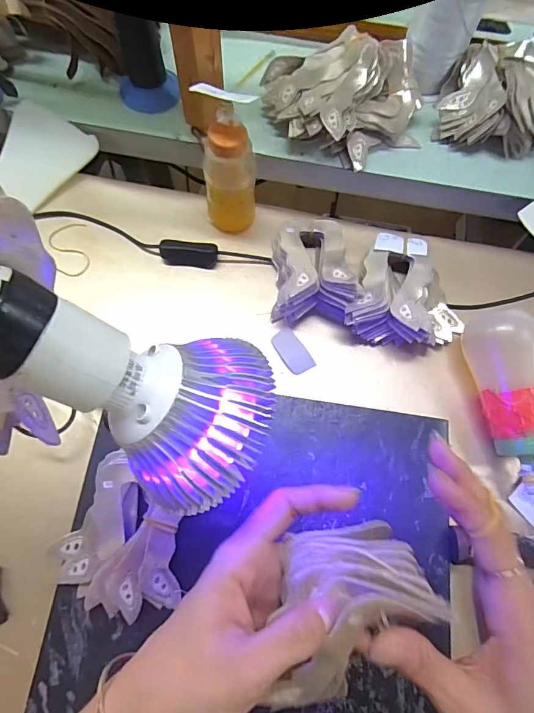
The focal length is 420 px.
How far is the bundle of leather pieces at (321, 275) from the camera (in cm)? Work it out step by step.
Opposite edges: (326, 219), (326, 319)
Physical span ≈ 10.1 cm
Span in the image = 319 − 219 = 100 px
Depth = focal length × physical span / span in the image = 420 × 10.1 / 100 = 42.4 cm
